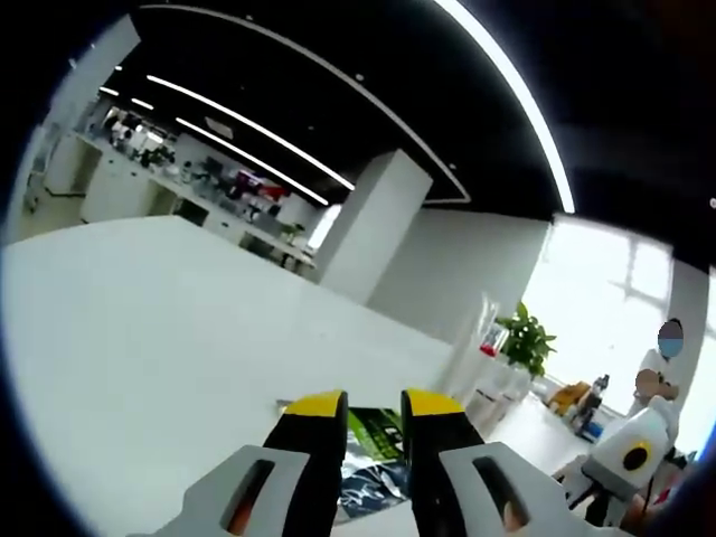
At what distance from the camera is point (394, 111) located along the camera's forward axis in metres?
2.20

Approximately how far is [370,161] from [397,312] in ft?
7.80

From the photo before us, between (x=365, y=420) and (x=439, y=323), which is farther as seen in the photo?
(x=439, y=323)

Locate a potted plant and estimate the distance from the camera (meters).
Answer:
(526, 341), 0.822 meters

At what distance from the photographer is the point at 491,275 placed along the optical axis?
263.3 cm

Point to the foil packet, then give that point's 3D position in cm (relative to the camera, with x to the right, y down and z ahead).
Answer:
(376, 433), at (0.7, 14.8, 20.0)

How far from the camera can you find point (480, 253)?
2888mm

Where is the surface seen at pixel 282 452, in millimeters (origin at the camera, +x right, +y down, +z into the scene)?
(-27, 52, 56)

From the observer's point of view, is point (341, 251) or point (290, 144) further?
point (290, 144)

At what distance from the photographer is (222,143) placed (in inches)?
148.79

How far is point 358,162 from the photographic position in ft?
12.25

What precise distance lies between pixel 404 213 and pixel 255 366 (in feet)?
10.02

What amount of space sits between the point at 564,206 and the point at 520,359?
206.1cm

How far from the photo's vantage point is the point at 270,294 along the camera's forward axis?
47.6cm

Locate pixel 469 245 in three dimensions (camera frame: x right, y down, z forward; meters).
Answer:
(1.392, -0.522, 3.076)

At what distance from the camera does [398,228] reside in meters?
3.05

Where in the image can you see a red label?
(488,351)

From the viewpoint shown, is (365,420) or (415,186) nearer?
(365,420)

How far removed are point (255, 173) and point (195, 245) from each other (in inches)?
194.60

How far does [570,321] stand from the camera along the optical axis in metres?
1.71
